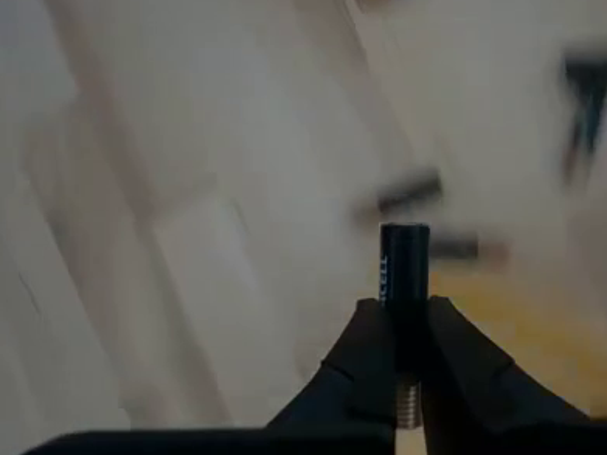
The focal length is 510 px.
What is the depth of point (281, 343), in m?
0.24
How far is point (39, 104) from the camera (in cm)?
26.6
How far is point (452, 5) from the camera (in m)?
0.23
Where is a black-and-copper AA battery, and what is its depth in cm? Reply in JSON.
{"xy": [405, 238], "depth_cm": 10.0}
